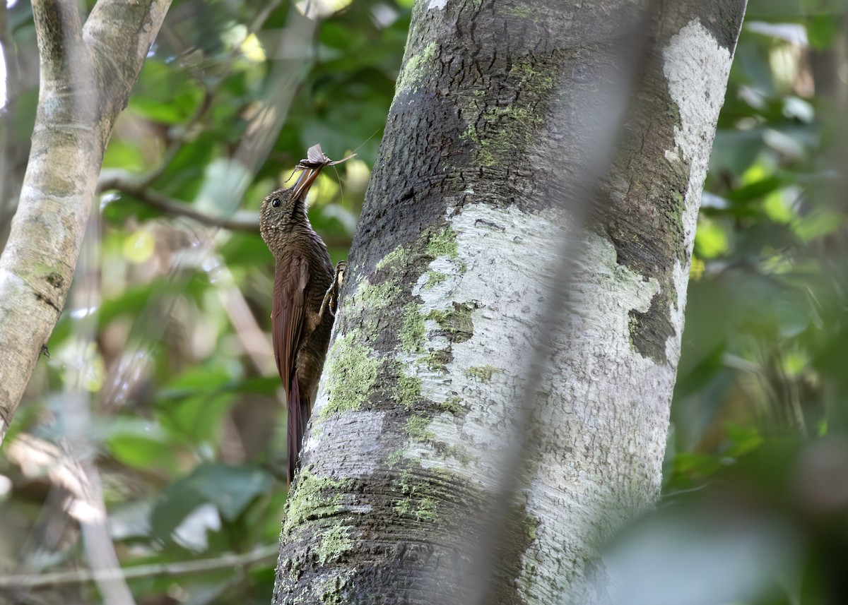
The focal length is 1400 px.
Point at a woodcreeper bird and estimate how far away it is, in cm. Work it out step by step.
Pixel: (300, 295)
Edges: (292, 478), (310, 147)
Size in the image = sqrt((310 - 292)**2 + (478 - 147)**2) = 331 px
Physical size ~ 27.0 cm
Distance = focal length * physical size / size in the image = 1400 * 27.0 / 331 = 114.2 cm
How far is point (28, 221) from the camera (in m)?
0.81
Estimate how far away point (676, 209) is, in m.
0.76
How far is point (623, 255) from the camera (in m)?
0.73
